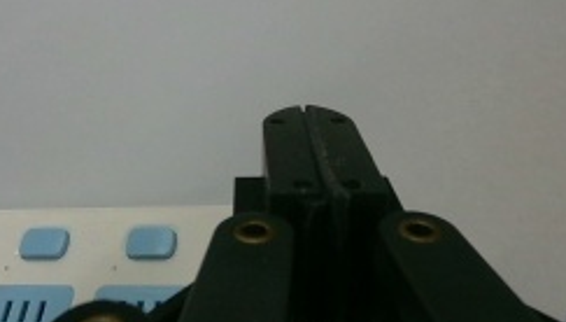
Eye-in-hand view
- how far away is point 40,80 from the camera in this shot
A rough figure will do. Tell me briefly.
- Depth: 283 millimeters.
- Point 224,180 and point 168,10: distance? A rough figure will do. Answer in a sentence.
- They're about 132 millimeters apart.
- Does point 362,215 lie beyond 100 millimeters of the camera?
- No
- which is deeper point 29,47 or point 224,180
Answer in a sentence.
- The farther one is point 29,47.
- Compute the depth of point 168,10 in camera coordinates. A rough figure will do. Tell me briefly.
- Estimated at 307 millimeters.
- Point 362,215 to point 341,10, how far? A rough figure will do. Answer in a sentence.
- It comes to 235 millimeters.
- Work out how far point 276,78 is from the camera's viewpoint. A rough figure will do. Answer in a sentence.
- It's roughly 268 millimeters from the lens.
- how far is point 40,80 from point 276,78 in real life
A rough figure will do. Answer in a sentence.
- They're about 137 millimeters apart.
